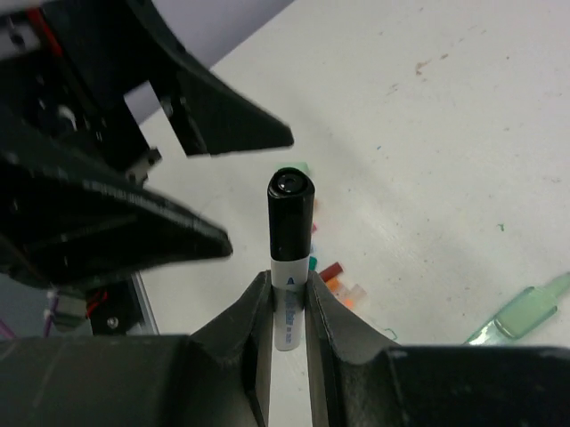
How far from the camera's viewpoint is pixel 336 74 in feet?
1.634

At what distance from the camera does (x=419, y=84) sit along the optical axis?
436 mm

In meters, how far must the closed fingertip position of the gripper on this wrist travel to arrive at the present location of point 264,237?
0.280

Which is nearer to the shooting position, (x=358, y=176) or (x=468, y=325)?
(x=468, y=325)

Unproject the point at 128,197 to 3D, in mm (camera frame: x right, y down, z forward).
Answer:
(-58, -7, 123)

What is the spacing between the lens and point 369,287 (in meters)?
0.354

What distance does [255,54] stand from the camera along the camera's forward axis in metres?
0.588

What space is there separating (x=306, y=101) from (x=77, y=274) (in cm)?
41.5

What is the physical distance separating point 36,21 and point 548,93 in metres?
0.444

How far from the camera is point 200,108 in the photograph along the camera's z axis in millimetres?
198

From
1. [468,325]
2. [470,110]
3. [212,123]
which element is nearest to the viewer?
[212,123]

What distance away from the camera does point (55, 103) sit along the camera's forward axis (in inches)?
6.50

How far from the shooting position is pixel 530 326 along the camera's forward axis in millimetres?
281

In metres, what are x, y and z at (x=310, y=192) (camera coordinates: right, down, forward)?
(0.005, -0.007, 0.093)

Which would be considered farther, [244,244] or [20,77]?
[244,244]

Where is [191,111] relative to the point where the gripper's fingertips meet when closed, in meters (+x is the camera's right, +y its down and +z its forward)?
(-0.056, -0.080, 0.051)

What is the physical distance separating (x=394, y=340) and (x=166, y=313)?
27.4 cm

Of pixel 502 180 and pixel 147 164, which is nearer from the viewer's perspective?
pixel 147 164

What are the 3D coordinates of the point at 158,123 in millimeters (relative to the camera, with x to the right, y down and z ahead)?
(-234, -168, 609)

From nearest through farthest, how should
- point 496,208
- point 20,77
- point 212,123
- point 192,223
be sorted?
point 192,223 → point 20,77 → point 212,123 → point 496,208

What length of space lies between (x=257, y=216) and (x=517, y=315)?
0.954ft

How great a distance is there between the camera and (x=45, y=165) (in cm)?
11.4

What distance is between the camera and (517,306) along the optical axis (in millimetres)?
289

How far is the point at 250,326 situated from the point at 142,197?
0.068m

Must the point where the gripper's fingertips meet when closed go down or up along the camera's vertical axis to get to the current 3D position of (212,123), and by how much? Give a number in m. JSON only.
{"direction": "up", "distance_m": 0.073}

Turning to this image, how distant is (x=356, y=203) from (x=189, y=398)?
1.224 ft

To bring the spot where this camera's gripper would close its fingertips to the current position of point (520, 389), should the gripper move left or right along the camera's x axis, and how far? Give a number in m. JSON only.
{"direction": "right", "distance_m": 0.022}
